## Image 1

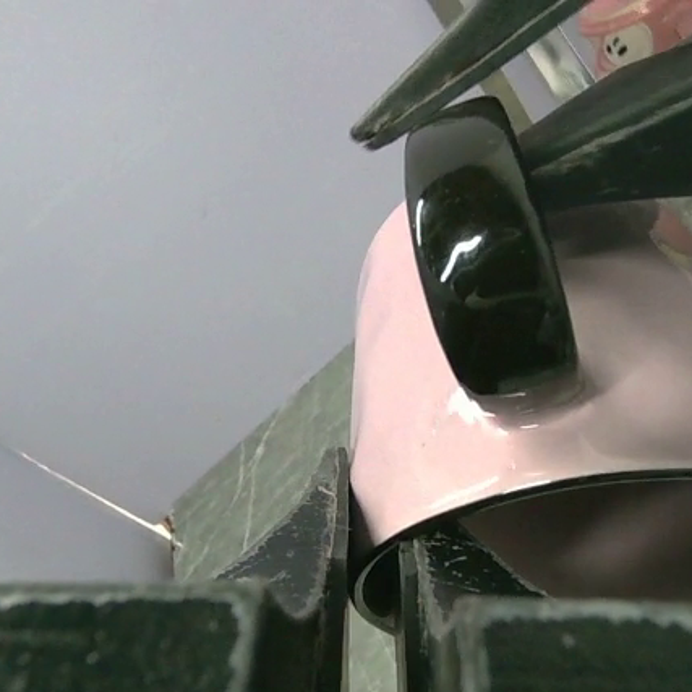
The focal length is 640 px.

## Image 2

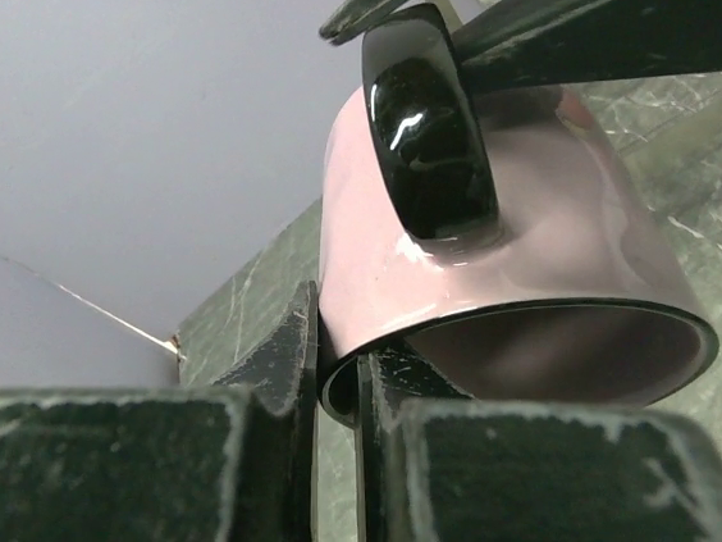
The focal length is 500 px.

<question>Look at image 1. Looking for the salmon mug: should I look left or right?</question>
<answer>Right</answer>
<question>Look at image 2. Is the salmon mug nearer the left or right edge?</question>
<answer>Right</answer>
